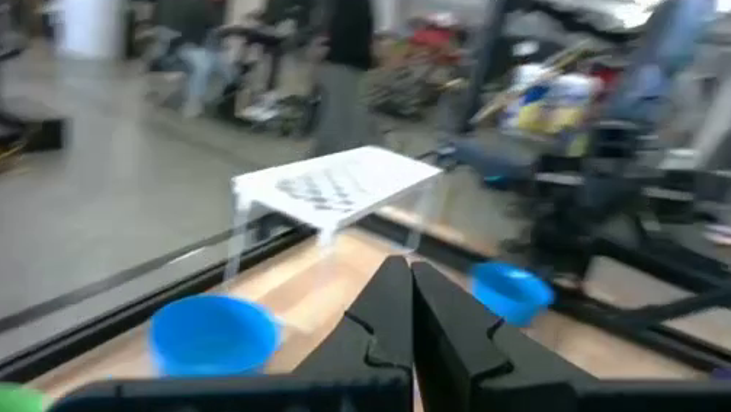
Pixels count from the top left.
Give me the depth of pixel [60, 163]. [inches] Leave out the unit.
111.9

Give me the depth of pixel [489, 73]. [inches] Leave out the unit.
45.0

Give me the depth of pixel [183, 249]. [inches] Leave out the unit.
85.1

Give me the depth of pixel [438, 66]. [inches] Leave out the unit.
157.7

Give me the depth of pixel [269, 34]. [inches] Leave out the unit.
159.1

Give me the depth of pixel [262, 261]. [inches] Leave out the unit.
23.9

